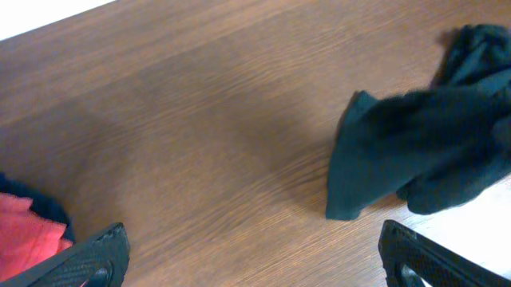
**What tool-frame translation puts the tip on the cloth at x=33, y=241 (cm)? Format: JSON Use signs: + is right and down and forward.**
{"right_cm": -21.1, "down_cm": 11.8, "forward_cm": 10.6}

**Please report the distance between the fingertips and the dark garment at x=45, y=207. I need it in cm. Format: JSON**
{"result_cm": 34.7}

